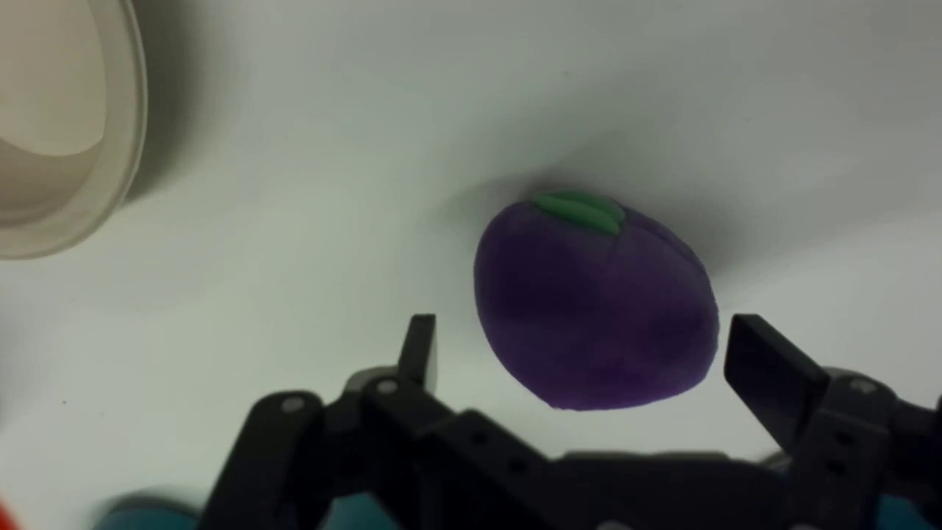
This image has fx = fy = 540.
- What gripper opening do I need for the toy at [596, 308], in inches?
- 2.9 in
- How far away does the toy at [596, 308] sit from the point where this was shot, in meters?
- 0.158 m
